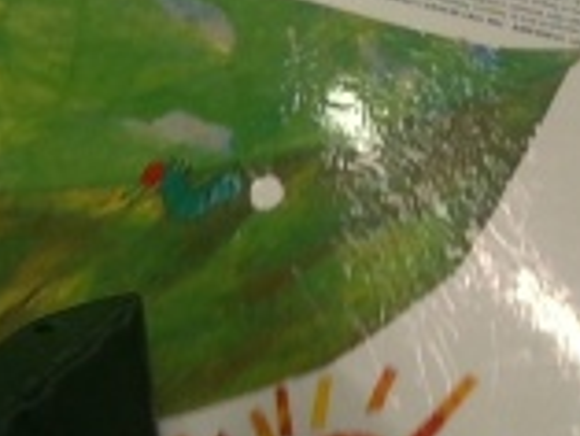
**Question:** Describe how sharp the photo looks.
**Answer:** Blurry and low resolution

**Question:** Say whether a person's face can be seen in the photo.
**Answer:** No, it can't

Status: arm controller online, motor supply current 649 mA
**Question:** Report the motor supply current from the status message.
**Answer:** 649 mA

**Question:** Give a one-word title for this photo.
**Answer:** Caterpillar

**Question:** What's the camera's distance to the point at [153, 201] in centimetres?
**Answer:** 14.2 centimetres.

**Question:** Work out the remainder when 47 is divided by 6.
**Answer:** 5

